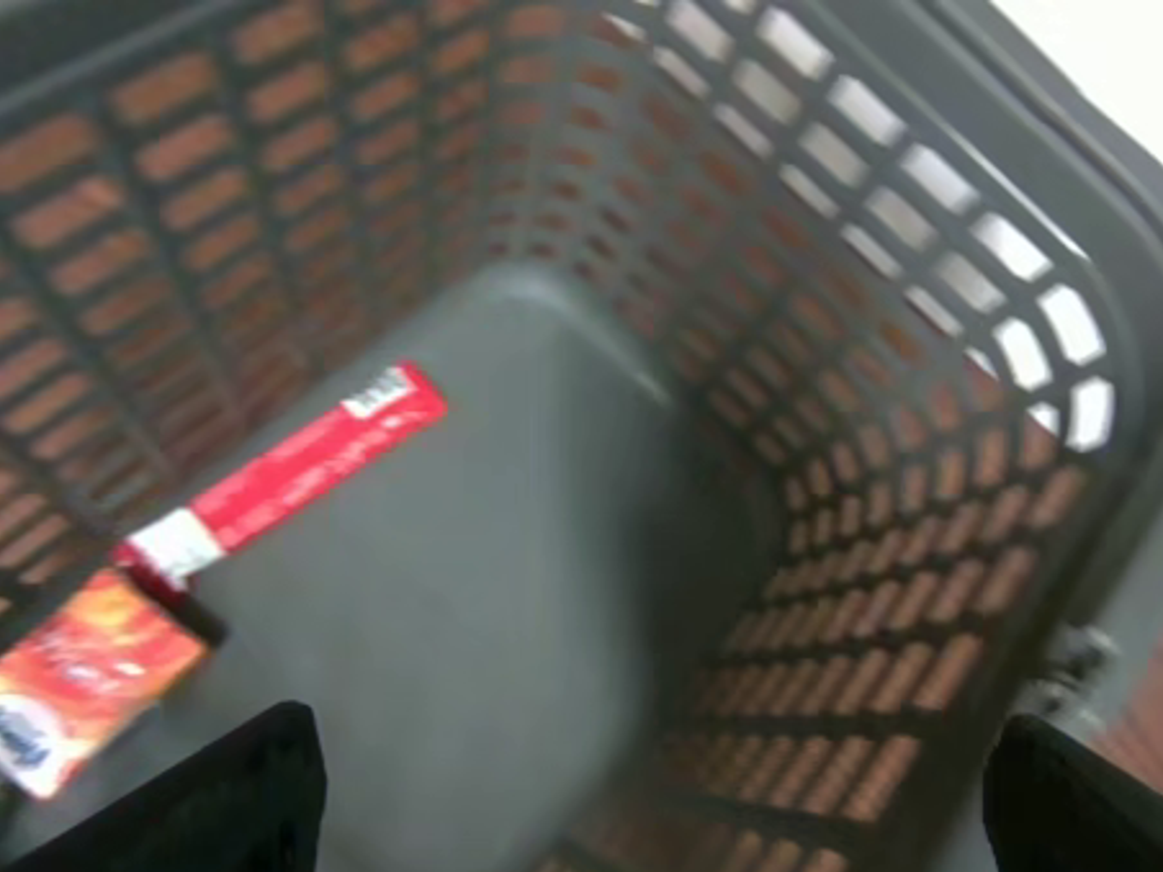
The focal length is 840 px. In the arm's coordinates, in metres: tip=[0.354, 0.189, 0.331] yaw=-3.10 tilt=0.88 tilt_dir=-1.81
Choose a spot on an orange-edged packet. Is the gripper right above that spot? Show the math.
Orange-edged packet: at (39, 711)
Going straight down, the gripper lands at: (441, 783)
Error right in the picture ≈ -0.151 m
Error up in the picture ≈ 0.023 m
Picture right, in the arm's axes = (cos(yaw), sin(yaw)) = (cos(-3.10), sin(-3.10)) = (-0.999, -0.042)
Picture up, in the arm's axes = (-sin(yaw), cos(yaw)) = (0.042, -0.999)
Move = error right × picture right + error up × picture up = -0.151 × (-0.999, -0.042) + 0.023 × (0.042, -0.999) = (0.152, -0.017) m
New position = tip + move = (0.354, 0.189) + (0.152, -0.017) = (0.506, 0.172) m
Distance to move = √(0.152² + (-0.017)²) = 0.153 m
Lined up (within 0.02 m)? 0.153 ≥ 0.02, so no
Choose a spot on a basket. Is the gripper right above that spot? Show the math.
Basket: at (811, 299)
Going straight down, the gripper lands at: (441, 783)
Error right in the picture ≈ 0.128 m
Error up in the picture ≈ 0.196 m
Picture right, in the arm's axes = (cos(yaw), sin(yaw)) = (cos(-3.10), sin(-3.10)) = (-0.999, -0.042)
Picture up, in the arm's axes = (-sin(yaw), cos(yaw)) = (0.042, -0.999)
Move = error right × picture right + error up × picture up = 0.128 × (-0.999, -0.042) + 0.196 × (0.042, -0.999) = (-0.120, -0.201) m
New position = tip + move = (0.354, 0.189) + (-0.120, -0.201) = (0.234, -0.012) m
Distance to move = √((-0.120)² + (-0.201)²) = 0.234 m
Lined up (within 0.02 m)? 0.234 ≥ 0.02, so no
